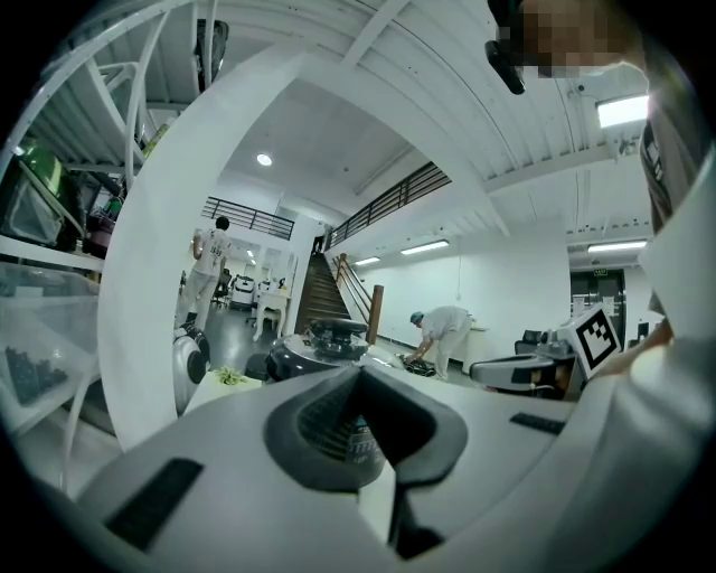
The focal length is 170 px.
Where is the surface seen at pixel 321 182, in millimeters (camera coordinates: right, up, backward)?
(-1498, 4134, -6157)

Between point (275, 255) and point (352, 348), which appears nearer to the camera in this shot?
point (352, 348)

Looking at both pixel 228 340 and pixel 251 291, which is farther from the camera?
pixel 251 291

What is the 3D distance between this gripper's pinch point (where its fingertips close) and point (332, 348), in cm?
16.6

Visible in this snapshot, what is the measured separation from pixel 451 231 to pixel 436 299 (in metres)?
1.50

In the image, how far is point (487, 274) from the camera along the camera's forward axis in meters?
2.65

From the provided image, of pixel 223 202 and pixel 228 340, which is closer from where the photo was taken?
pixel 228 340

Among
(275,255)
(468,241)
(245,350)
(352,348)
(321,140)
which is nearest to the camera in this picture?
(352,348)

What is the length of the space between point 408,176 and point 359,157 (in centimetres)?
255.1

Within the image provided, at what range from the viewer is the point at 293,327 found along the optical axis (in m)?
2.39

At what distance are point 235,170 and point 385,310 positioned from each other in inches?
296.67

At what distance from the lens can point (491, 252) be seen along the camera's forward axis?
2.64 metres

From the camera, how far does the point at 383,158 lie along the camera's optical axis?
4.61 m

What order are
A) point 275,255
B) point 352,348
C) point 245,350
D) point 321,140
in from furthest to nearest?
point 275,255 → point 321,140 → point 245,350 → point 352,348

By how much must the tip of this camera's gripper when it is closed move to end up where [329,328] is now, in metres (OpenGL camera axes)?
(-0.059, -0.023, -0.175)

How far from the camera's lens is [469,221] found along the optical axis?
2.67 meters

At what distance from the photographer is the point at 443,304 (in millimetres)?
3325

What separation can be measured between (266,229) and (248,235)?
752 mm

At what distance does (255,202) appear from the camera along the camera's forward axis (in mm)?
5488

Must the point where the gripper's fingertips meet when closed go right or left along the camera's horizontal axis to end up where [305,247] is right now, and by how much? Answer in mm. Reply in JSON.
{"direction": "left", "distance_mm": 854}

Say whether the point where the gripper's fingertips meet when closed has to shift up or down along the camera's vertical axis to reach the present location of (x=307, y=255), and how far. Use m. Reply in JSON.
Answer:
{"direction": "up", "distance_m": 0.512}

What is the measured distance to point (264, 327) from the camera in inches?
124.88

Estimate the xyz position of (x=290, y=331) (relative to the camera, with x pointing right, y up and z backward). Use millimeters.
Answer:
(-1019, -709, -2365)

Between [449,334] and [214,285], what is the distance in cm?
328.8

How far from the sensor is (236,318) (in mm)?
3377

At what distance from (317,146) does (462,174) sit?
4.99 m

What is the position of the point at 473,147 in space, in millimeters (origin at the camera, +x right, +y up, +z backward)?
(1259, 1504, -1312)
